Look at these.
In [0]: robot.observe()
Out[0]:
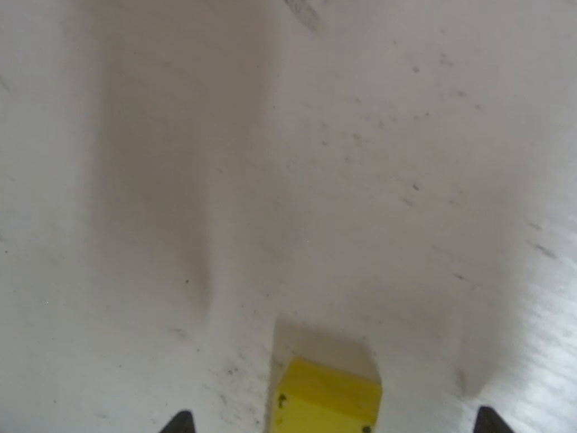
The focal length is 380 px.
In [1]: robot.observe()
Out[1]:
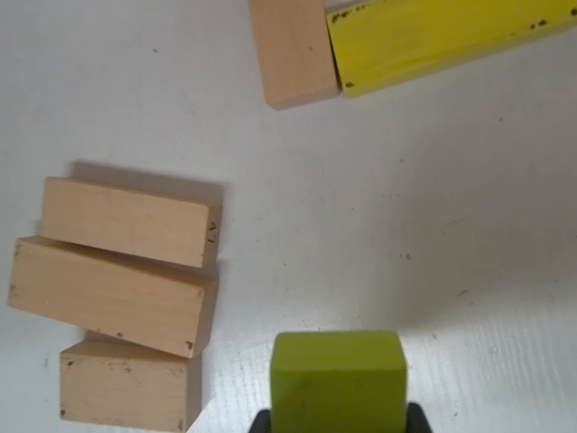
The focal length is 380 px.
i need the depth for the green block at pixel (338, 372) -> ~75 mm
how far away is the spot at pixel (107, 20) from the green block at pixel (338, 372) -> ~184 mm
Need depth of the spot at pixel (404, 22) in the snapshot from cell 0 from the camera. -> ~86 mm
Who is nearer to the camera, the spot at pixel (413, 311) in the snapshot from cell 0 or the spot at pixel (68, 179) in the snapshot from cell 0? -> the spot at pixel (413, 311) in the snapshot from cell 0
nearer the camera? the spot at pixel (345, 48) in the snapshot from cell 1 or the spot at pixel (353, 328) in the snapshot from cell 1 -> the spot at pixel (345, 48) in the snapshot from cell 1
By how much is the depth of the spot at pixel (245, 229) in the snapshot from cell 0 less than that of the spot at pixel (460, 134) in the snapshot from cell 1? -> 45 mm
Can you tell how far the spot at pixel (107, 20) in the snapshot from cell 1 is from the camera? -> ~185 mm
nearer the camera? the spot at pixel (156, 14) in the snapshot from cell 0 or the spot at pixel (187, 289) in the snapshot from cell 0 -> the spot at pixel (156, 14) in the snapshot from cell 0
